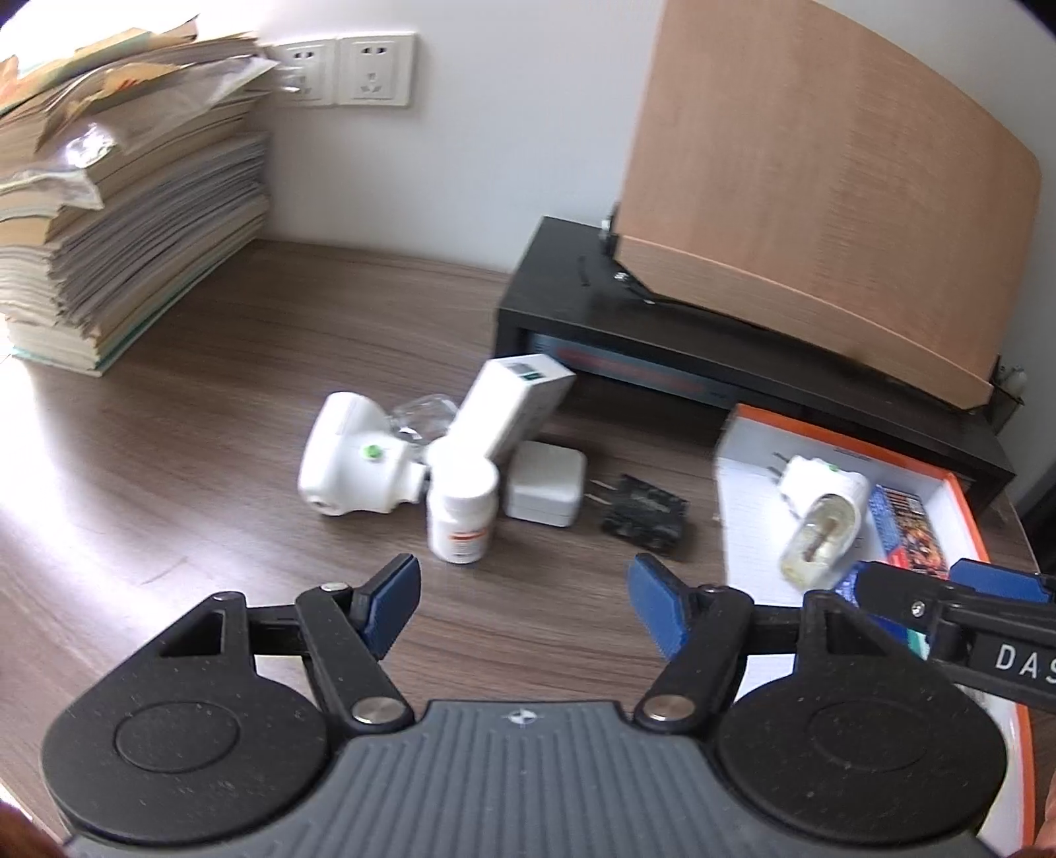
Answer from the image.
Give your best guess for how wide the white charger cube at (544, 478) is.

About 4.2 cm.

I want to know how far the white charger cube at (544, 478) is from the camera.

About 27.0 cm.

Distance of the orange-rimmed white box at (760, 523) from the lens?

About 29.9 cm.

